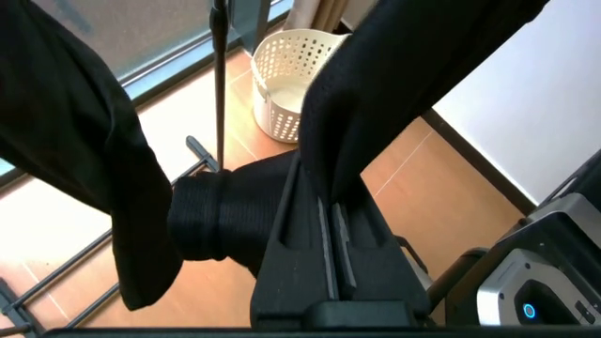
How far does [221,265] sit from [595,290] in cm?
103.2

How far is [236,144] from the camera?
1.341m

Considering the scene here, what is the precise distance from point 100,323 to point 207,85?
101.6cm

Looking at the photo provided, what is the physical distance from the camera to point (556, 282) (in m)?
0.394

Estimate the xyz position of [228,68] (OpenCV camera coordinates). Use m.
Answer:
(-0.335, -0.494, 1.469)

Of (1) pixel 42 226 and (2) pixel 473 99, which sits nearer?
(1) pixel 42 226

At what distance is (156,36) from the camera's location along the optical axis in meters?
1.164

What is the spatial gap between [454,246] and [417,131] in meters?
0.597

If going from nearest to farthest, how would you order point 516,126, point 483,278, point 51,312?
point 483,278 < point 51,312 < point 516,126

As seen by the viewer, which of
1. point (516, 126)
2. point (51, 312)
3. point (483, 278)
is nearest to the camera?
point (483, 278)

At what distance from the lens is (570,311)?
38.1 centimetres

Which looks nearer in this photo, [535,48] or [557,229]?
[557,229]

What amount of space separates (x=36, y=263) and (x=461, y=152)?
188.0 centimetres

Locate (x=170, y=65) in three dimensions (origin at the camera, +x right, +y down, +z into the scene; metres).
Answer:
(-0.555, -0.457, 1.318)

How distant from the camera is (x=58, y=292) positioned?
100.2 cm

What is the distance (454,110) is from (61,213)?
5.695ft

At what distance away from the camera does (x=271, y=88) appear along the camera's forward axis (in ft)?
4.679

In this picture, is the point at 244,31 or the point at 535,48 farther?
the point at 244,31

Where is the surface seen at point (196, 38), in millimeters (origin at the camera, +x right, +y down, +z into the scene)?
(-454, -589, 1358)

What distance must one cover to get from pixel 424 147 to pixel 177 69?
1.253 metres

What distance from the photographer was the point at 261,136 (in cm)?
138.0

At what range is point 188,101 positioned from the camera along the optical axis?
4.462ft

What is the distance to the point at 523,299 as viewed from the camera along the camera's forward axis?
38.7 centimetres
